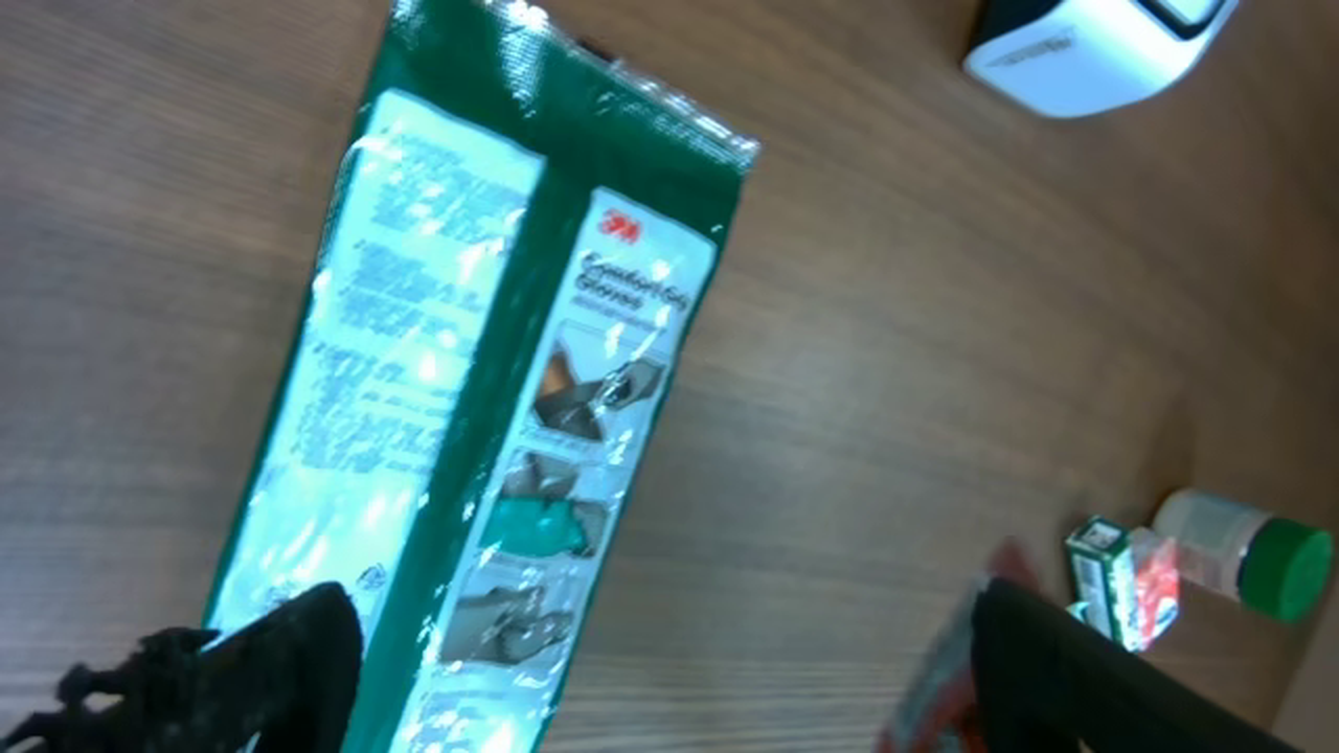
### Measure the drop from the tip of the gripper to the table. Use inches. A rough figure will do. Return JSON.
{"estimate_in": 7}

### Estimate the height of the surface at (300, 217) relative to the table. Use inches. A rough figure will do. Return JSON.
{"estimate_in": 0}

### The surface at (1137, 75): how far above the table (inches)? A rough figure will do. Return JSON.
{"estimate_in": 2}

